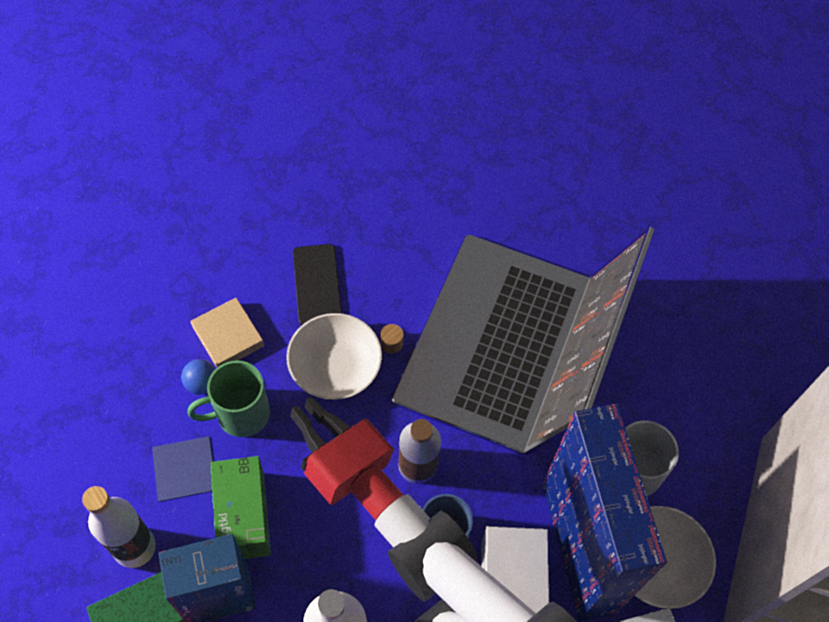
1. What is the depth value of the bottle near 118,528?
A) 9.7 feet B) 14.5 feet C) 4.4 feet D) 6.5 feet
C
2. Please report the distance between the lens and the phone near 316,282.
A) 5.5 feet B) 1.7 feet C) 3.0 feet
A
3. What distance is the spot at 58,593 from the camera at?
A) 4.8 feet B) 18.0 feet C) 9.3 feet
A
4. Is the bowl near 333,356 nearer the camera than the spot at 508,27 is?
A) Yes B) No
A
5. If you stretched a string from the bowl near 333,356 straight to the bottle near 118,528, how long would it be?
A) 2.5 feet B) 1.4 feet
B
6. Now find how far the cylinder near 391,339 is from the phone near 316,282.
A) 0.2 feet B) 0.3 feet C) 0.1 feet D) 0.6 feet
D
